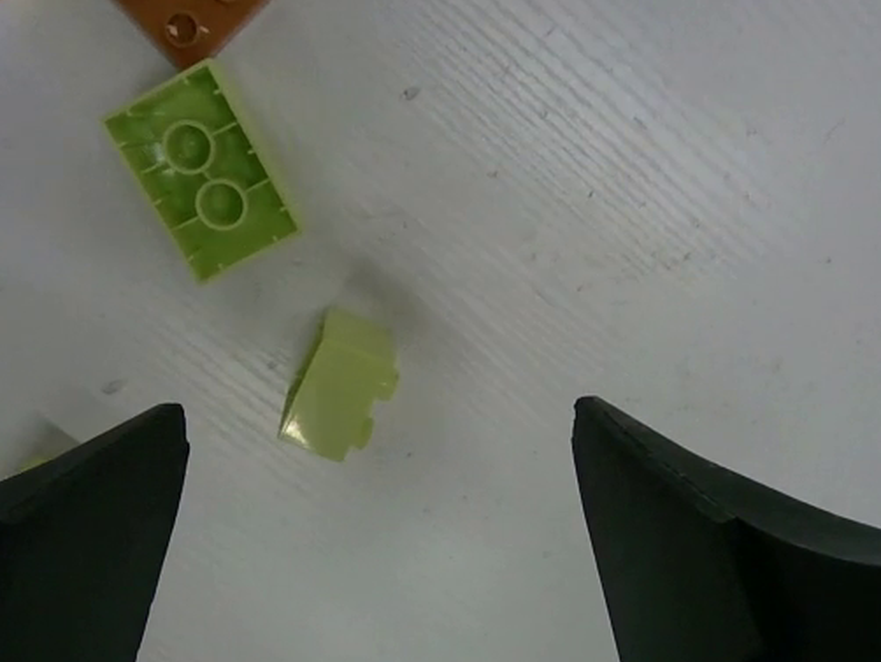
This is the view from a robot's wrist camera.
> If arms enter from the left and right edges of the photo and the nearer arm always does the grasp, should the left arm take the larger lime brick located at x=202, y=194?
yes
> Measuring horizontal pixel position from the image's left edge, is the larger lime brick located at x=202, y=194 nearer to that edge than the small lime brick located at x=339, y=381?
yes
